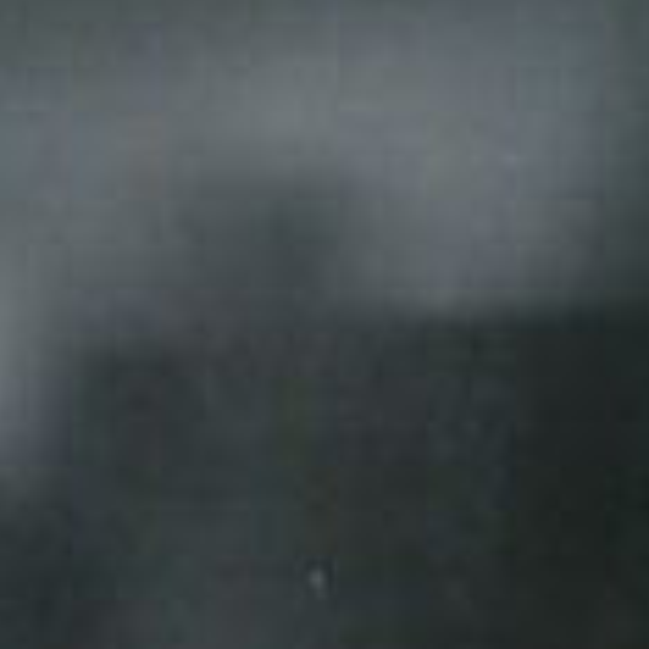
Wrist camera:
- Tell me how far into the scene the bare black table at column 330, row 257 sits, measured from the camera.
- About 83 millimetres.
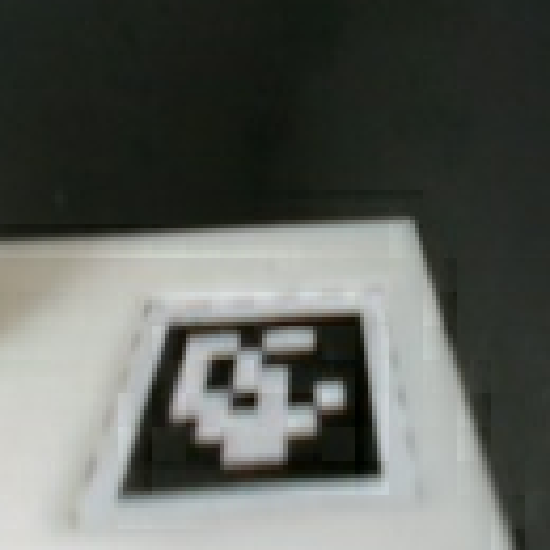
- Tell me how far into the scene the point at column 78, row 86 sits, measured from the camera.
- About 126 millimetres.
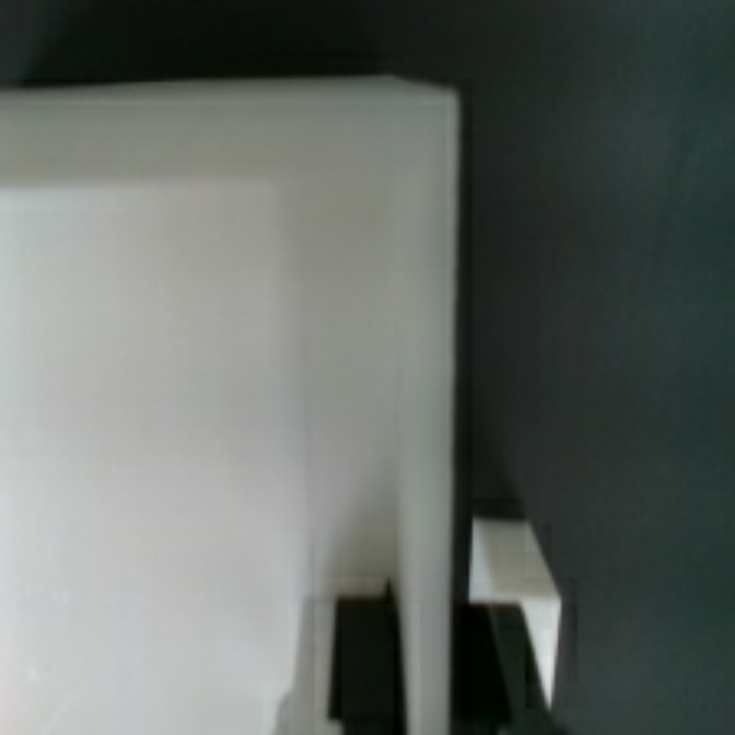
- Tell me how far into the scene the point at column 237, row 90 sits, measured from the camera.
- About 158 millimetres.
